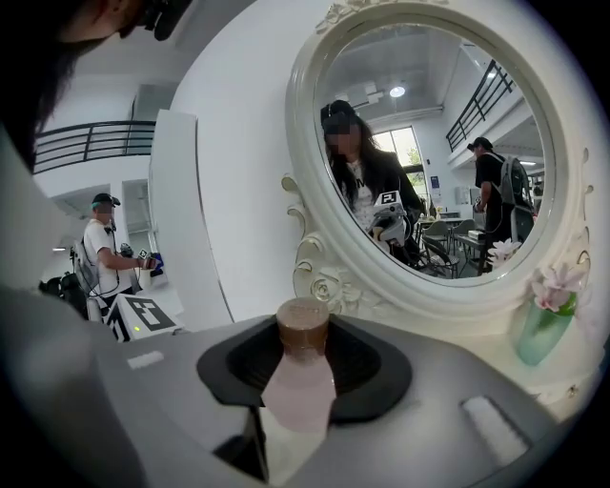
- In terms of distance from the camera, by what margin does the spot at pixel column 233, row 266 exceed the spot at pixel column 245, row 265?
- 0.080 m
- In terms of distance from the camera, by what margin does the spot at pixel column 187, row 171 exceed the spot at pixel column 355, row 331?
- 0.535 m
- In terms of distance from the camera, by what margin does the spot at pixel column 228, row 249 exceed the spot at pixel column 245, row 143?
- 0.210 m
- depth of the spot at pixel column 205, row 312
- 0.670 m
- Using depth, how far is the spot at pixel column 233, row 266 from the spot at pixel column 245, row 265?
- 0.123 m
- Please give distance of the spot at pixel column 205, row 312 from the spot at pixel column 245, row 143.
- 0.845 m
